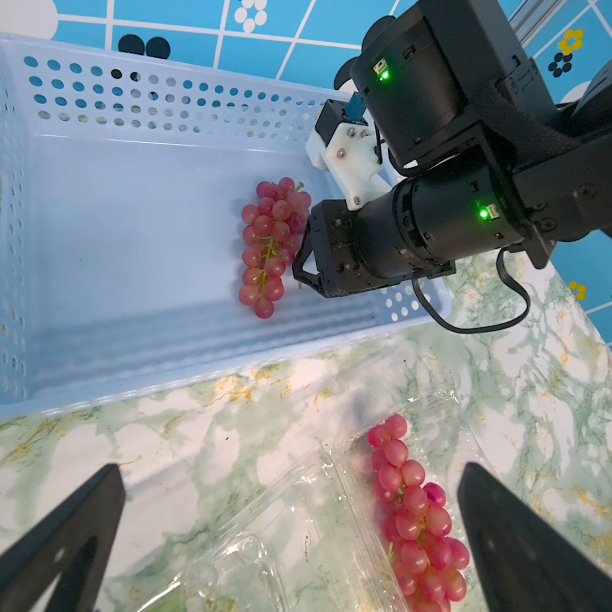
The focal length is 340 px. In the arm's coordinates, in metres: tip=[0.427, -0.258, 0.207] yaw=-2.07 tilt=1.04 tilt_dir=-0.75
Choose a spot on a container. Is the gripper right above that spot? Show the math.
Container: pixel (300, 551)
Going straight down, the gripper lands at: (185, 491)
Error right in the picture: about 0.091 m
Error up in the picture: about -0.037 m
Picture right, in the arm's axes = (cos(yaw), sin(yaw)) = (cos(-2.07), sin(-2.07)) = (-0.479, -0.878)
Picture up, in the arm's axes = (-sin(yaw), cos(yaw)) = (0.878, -0.479)
Move = error right * picture right + error up * picture up = 0.091 * (-0.479, -0.878) + (-0.037) * (0.878, -0.479) = (-0.076, -0.062) m
Target = tip + move = (0.427, -0.258) + (-0.076, -0.062) = (0.351, -0.320) m
Length of the move = sqrt((-0.076)^2 + (-0.062)^2) = 0.098 m
Lined up (within 0.02 m)? 0.098 >= 0.02, so no
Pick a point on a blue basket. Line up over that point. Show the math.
Blue basket: pixel (120, 154)
Going straight down, the gripper lands at: (185, 491)
Error right in the picture: about -0.101 m
Error up in the picture: about 0.272 m
Picture right, in the arm's axes = (cos(yaw), sin(yaw)) = (cos(-2.07), sin(-2.07)) = (-0.479, -0.878)
Picture up, in the arm's axes = (-sin(yaw), cos(yaw)) = (0.878, -0.479)
Move = error right * picture right + error up * picture up = -0.101 * (-0.479, -0.878) + 0.272 * (0.878, -0.479) = (0.287, -0.042) m
Target = tip + move = (0.427, -0.258) + (0.287, -0.042) = (0.714, -0.300) m
Length of the move = sqrt(0.287^2 + (-0.042)^2) = 0.290 m
Lined up before the move (within 0.02 m)? 0.290 >= 0.02, so no
